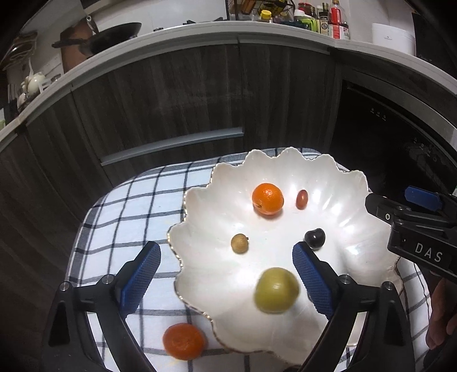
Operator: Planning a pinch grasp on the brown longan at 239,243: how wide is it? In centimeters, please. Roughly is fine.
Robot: About 2 centimeters, judging by the image.
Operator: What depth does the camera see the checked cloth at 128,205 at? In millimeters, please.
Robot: 297 millimeters or so.
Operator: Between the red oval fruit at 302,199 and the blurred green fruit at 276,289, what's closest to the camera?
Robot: Going with the blurred green fruit.
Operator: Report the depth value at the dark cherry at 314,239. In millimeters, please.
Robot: 197 millimeters or so.
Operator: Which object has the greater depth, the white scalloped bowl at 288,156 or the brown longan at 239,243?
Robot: The farther one is the white scalloped bowl.
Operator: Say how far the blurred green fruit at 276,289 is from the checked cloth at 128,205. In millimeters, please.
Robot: About 287 millimeters, straight-line.
